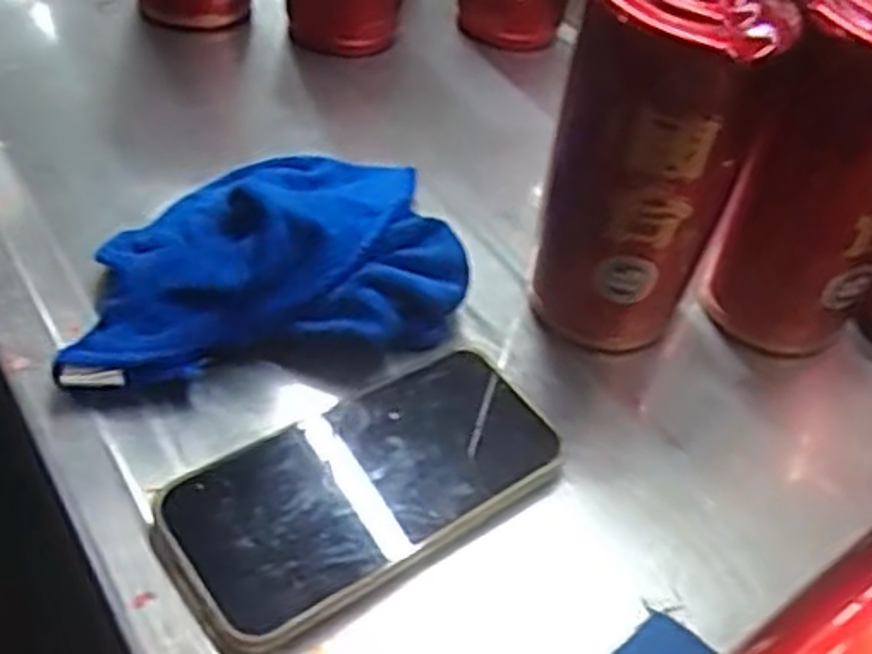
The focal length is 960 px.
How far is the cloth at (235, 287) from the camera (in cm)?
45.7
